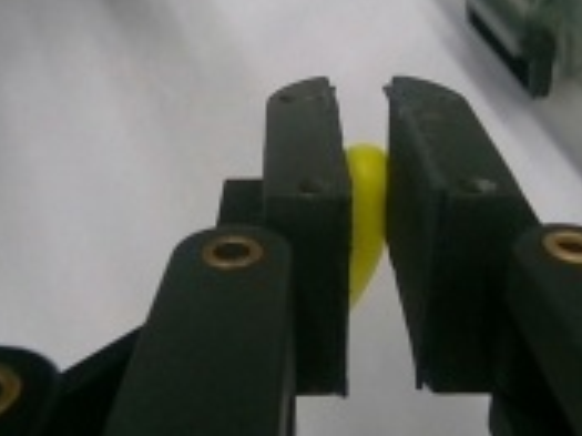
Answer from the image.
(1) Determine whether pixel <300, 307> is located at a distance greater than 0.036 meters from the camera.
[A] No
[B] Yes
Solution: [B] Yes
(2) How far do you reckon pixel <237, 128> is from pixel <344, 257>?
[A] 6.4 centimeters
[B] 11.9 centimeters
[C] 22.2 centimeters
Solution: [B] 11.9 centimeters
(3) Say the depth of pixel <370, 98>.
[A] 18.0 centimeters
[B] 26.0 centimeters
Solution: [A] 18.0 centimeters
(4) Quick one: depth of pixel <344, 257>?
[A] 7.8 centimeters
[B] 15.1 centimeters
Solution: [A] 7.8 centimeters
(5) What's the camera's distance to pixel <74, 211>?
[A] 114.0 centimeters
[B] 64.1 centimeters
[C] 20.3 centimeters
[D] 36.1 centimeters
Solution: [C] 20.3 centimeters
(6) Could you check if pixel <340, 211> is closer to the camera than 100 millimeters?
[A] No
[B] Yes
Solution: [B] Yes
